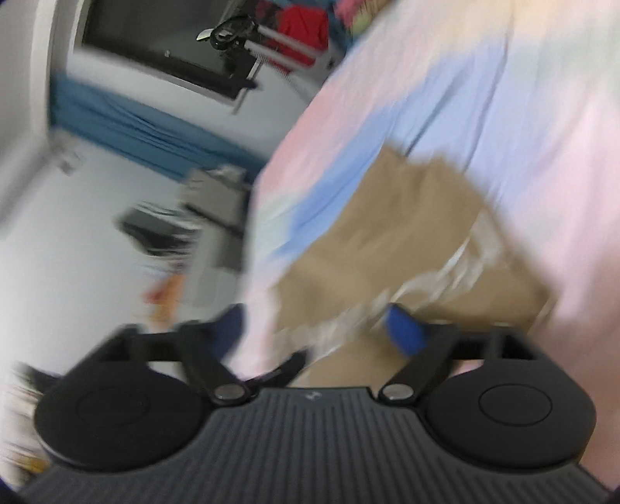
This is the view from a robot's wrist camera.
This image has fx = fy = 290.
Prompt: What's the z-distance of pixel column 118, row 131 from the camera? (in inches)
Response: 65.5

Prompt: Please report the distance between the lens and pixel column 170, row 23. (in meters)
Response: 1.324

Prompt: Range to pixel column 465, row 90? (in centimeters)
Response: 23.3

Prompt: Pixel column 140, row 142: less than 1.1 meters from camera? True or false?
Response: False.

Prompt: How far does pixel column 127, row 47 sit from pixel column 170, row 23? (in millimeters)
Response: 387

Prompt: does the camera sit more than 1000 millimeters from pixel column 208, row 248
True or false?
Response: True.

